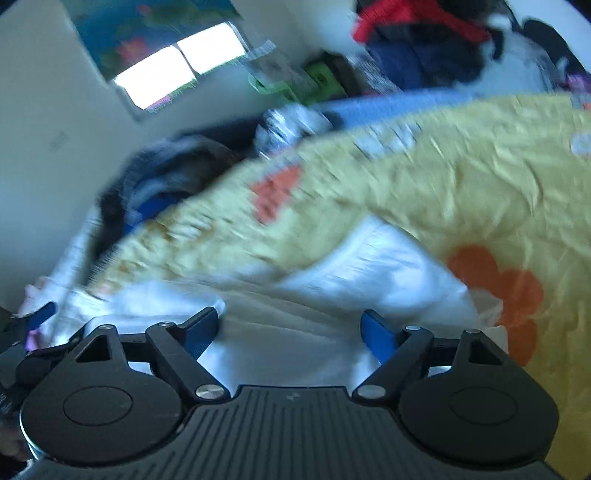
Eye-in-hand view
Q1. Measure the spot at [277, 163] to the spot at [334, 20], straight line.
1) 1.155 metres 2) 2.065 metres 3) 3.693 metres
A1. 2

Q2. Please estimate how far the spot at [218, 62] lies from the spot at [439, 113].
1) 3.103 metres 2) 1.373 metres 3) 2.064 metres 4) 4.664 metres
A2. 3

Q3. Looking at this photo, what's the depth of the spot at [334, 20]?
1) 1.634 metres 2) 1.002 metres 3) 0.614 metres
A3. 1

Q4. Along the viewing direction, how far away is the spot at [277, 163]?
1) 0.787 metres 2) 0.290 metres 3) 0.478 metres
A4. 3

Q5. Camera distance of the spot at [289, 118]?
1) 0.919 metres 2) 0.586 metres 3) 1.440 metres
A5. 2

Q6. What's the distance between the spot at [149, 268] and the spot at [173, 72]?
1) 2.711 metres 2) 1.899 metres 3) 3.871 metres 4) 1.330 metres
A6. 2

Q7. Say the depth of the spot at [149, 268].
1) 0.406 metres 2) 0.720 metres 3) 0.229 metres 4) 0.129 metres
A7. 1

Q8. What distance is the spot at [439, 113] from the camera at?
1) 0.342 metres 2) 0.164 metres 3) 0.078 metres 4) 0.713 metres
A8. 1

